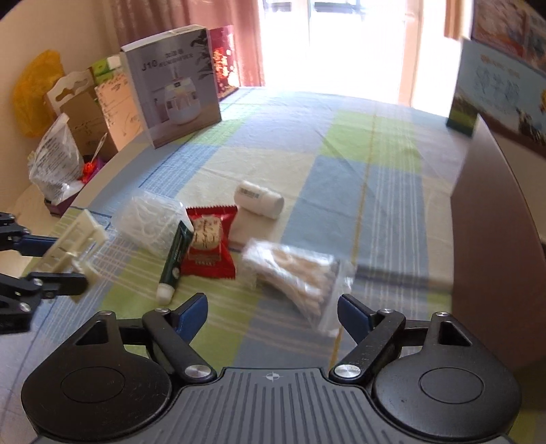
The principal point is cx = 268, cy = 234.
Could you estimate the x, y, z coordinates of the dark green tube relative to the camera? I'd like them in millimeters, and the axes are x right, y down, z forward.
(-88, 24, 218)

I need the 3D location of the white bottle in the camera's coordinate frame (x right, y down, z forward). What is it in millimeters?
(-12, -35, 244)

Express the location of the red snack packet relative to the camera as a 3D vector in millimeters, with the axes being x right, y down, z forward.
(-53, 8, 216)

